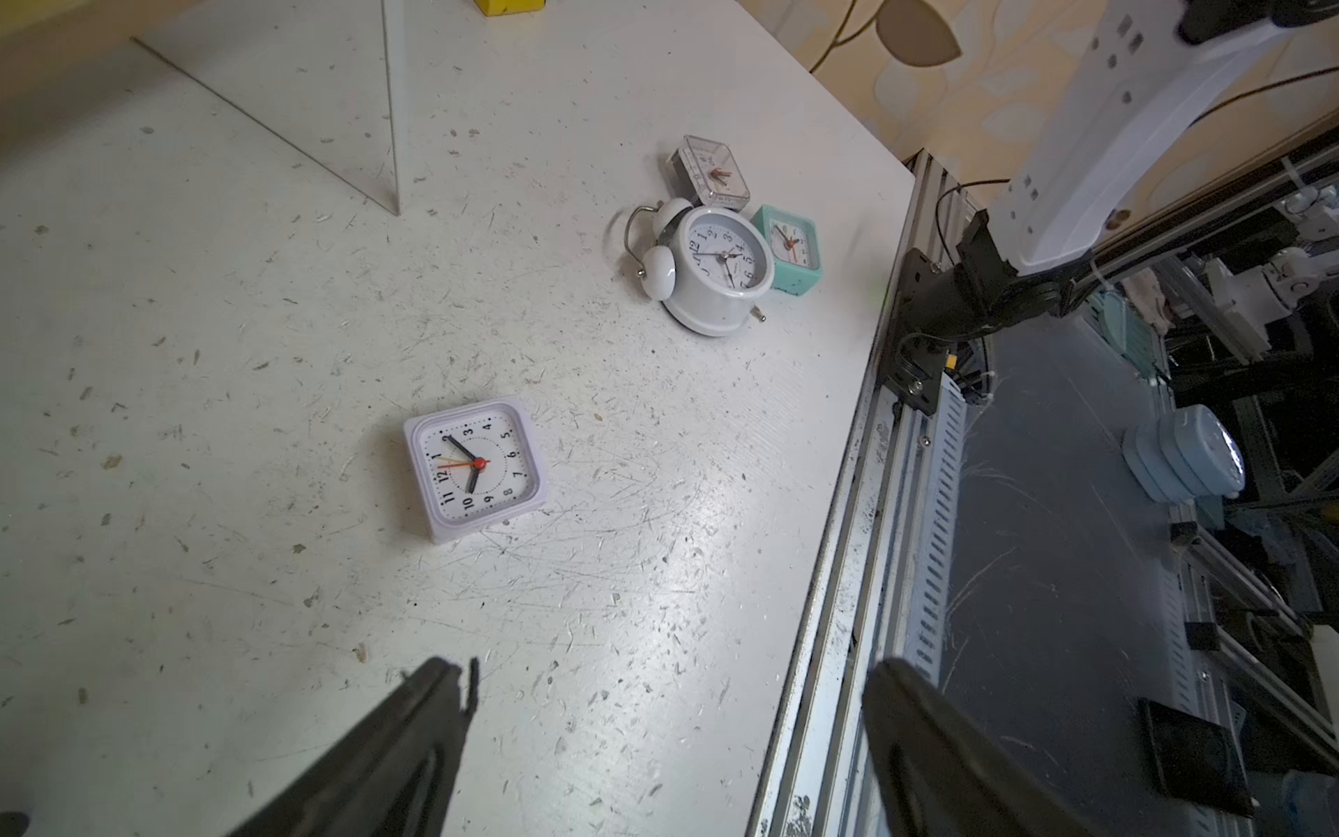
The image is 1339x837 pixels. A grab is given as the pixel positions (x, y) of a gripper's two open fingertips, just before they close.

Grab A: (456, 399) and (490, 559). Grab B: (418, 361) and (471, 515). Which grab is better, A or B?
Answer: A

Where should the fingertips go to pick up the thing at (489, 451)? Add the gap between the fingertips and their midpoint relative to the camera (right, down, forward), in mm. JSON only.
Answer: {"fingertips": [[393, 499], [551, 453]], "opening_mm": 84, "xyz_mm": [-104, 29, 257]}

